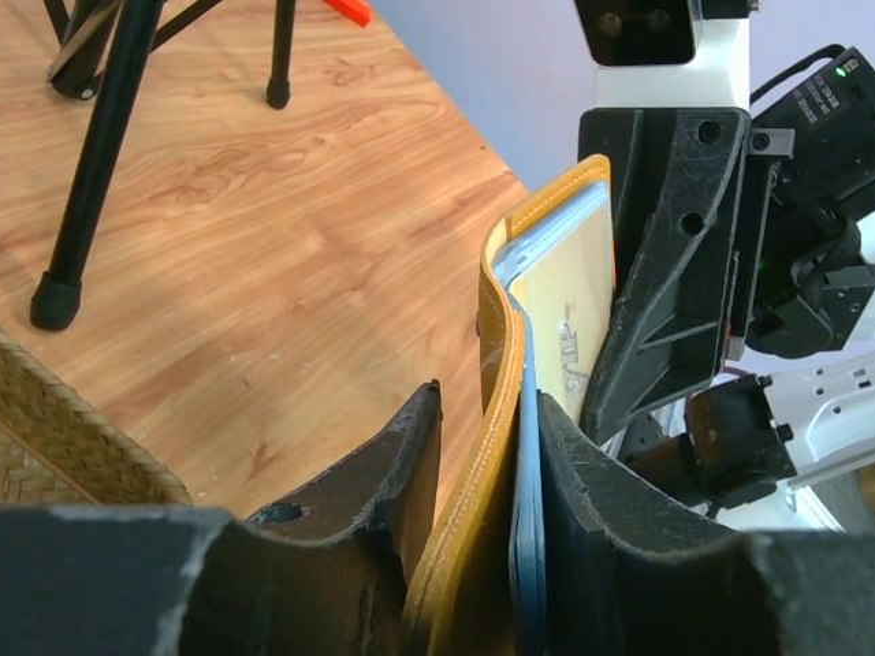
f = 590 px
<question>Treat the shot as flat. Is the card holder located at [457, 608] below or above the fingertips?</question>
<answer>below</answer>
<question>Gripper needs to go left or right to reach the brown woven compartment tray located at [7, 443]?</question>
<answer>left</answer>
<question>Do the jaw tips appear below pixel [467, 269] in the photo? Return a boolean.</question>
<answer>true</answer>
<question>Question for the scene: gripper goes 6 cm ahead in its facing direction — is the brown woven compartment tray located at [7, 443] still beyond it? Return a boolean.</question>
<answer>false</answer>
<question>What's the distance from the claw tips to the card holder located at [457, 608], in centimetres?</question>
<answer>7</answer>
